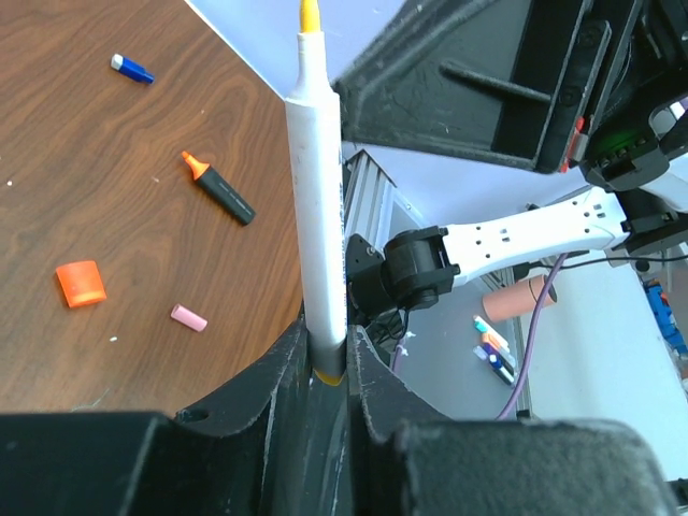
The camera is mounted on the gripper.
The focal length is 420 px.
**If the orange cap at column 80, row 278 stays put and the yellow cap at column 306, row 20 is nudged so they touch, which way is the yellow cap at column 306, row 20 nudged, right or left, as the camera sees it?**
Left.

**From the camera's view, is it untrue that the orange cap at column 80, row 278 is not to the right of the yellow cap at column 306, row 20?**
No.

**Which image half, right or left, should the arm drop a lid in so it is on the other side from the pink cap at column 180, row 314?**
Right.

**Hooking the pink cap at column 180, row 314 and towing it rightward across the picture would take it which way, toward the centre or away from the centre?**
Toward the centre.

